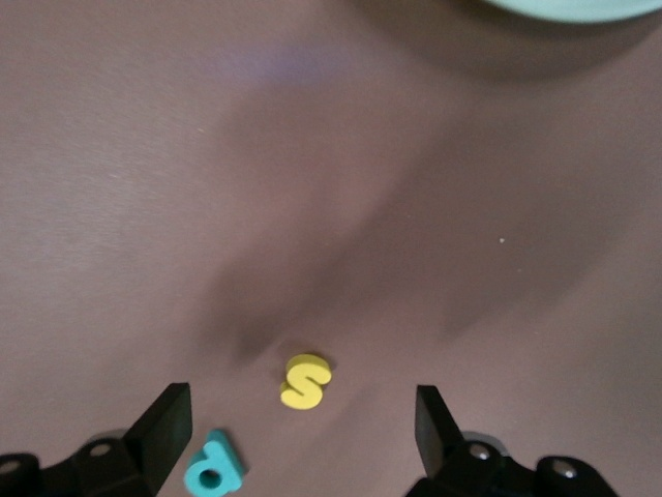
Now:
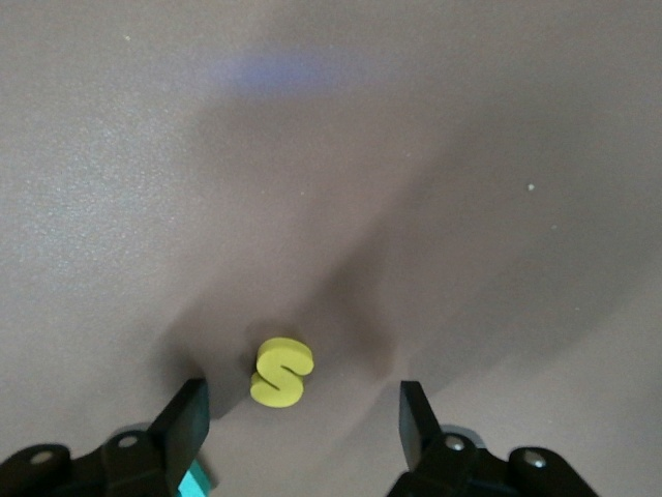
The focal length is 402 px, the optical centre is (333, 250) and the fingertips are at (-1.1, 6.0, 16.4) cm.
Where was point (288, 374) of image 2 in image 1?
[310, 383]
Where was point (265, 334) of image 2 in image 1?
[292, 351]
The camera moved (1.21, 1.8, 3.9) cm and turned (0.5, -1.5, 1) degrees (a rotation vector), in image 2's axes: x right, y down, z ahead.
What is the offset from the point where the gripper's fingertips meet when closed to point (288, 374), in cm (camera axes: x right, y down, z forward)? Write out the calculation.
Match in image 1: (310, 383)
Lens distortion: small
With the camera's turn undone = (310, 383) rotated by (-0.5, 1.5, -1) degrees = (323, 387)
Disparity in x = 323 - 288 = 35 px
Pixels from centre = 323 - 333 = -10 px
Depth = (focal length · move right - pixels from centre · move ahead) / disparity = (402 · 1.21 - (-10) · 3.9) / 35 = (486.42 - (-39)) / 35 = 525.42 / 35 = 15.0 cm
Right of the camera = (x - centre x) · depth / focal length = (288 - 333) · 15.0 / 402 = -1.7 cm
Down from the camera = (y - centre y) · depth / focal length = (374 - 250) · 15.0 / 402 = 4.6 cm
From the fingertips = (right, down, depth) - fingertips = (-1.7, 4.6, 15.0) - (-1.1, 6.0, 16.4) = (-0.6, -1.4, -1.4) cm
If I closed now, would that point be between the fingertips? maybe
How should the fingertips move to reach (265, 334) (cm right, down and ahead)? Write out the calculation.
Match in image 1: (292, 351)
Lens distortion: small
With the camera's turn undone = (292, 351) rotated by (-0.5, 1.5, -1) degrees = (304, 355)
Disparity in x = 304 - 265 = 39 px
Pixels from centre = 304 - 333 = -29 px
Depth = (focal length · move right - pixels from centre · move ahead) / disparity = (402 · 1.21 - (-29) · 3.9) / 39 = (486.42 - (-113.1)) / 39 = 599.52 / 39 = 15.4 cm
Right of the camera = (x - centre x) · depth / focal length = (265 - 333) · 15.4 / 402 = -2.6 cm
Down from the camera = (y - centre y) · depth / focal length = (334 - 250) · 15.4 / 402 = 3.2 cm
From the fingertips = (right, down, depth) - fingertips = (-2.6, 3.2, 15.4) - (-1.1, 6.0, 16.4) = (-1.5, -2.8, -1.0) cm
If I closed now, would that point be between the fingertips? no
